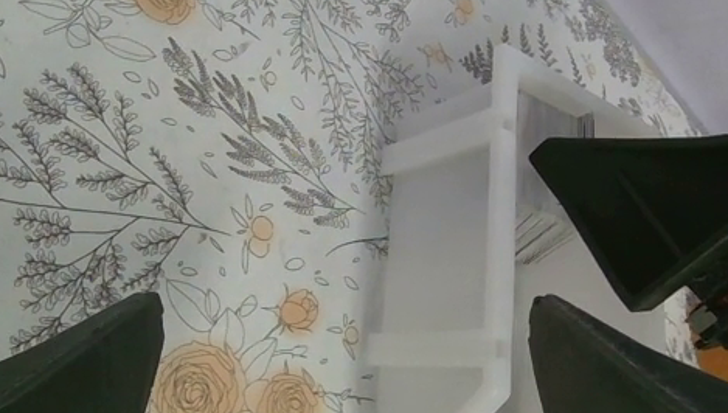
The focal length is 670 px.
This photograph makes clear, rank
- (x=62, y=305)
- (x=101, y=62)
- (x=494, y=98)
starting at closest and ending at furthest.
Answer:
(x=62, y=305)
(x=101, y=62)
(x=494, y=98)

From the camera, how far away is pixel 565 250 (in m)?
0.359

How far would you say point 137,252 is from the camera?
24.6 centimetres

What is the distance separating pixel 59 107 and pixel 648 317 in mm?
267

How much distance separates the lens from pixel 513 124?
269mm

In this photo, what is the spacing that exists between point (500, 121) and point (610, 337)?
162 mm

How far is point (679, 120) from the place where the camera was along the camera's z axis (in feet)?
1.744

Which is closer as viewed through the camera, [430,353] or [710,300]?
[710,300]

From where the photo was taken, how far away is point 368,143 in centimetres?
32.5

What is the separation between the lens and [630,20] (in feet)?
1.667

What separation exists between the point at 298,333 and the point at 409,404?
55 mm

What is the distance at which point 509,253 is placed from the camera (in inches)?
9.99

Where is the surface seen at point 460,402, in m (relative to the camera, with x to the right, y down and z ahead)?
(0.036, 0.073, 0.246)

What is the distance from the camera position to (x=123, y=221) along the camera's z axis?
0.244 m

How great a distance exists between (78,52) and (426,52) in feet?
0.597

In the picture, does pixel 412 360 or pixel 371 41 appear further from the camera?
pixel 371 41

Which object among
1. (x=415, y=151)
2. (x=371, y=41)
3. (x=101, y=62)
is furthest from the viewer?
(x=371, y=41)

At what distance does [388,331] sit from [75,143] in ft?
0.498

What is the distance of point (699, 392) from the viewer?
0.090m

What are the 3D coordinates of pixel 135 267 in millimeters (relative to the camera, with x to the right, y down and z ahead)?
(-84, 23, 244)

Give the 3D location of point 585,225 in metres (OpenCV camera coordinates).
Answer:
(0.082, 0.007, 0.248)

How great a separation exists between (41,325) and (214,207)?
7.9 cm
